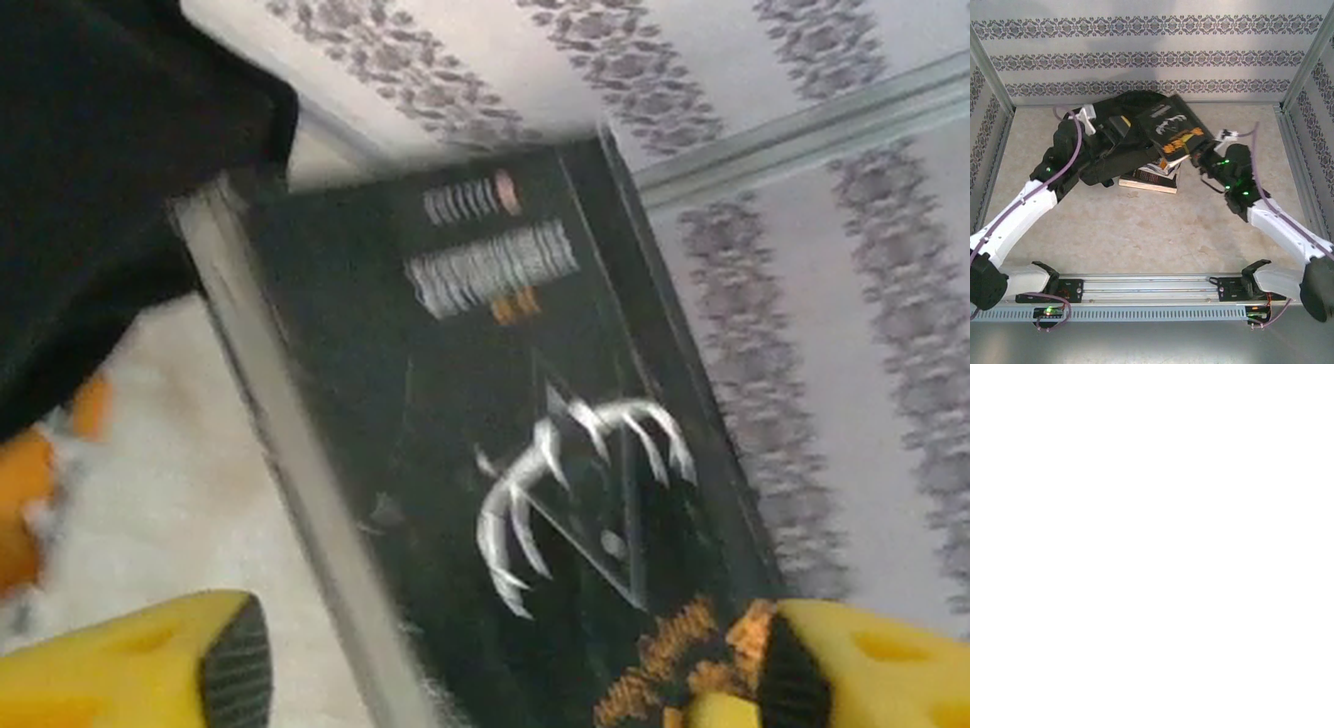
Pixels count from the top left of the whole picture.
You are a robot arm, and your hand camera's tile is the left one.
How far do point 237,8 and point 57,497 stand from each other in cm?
34.4

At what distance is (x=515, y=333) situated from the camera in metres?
0.23

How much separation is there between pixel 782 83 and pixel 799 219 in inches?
4.55

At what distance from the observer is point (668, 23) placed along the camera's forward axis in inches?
26.12

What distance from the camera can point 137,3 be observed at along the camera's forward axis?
38.7cm

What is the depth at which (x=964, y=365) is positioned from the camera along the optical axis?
2.320ft

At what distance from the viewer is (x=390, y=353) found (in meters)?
0.20

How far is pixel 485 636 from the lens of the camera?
0.20 m

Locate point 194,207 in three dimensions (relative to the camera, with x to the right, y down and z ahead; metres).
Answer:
(-0.055, -0.030, 0.181)

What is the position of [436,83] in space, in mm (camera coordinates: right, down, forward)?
(-36, -209, 705)

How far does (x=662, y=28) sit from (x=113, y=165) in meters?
0.47

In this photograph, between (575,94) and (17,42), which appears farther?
(575,94)

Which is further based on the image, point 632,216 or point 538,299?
point 632,216

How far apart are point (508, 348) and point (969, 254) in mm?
622

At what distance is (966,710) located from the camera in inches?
2.86

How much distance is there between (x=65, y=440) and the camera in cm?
42.2
